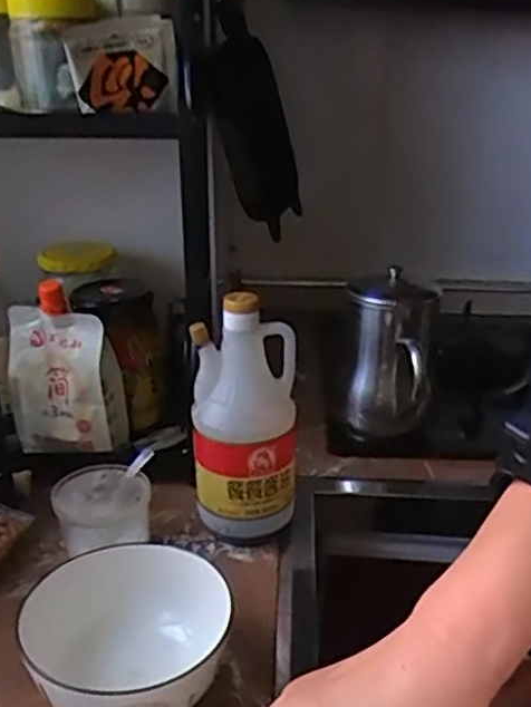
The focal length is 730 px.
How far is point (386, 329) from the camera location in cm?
77.0

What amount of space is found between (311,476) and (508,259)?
63.9cm

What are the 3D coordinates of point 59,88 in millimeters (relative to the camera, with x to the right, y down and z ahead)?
(-177, -225, 658)

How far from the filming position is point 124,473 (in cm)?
64.1

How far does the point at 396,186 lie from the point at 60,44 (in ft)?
2.252

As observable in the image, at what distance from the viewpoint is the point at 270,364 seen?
617mm

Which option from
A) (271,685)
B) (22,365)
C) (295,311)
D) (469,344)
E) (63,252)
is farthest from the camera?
(295,311)

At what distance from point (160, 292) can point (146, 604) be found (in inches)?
14.25

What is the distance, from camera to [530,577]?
0.921 ft

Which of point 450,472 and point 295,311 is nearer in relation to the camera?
point 450,472

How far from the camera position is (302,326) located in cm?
118.9

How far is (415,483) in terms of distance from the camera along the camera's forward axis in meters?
0.742

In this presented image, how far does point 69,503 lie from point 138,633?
14.7 cm

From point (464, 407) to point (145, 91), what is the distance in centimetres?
52.5

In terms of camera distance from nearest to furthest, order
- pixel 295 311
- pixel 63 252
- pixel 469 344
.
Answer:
pixel 63 252 → pixel 469 344 → pixel 295 311

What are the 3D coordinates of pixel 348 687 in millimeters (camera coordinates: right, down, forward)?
(33, 131, 273)

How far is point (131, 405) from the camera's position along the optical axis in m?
0.760

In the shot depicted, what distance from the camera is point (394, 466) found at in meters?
0.776

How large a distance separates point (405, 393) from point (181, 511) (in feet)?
0.854

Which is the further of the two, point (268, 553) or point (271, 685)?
point (268, 553)

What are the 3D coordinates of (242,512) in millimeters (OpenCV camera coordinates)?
(-20, 138, 619)

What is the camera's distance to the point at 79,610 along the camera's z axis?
495 mm
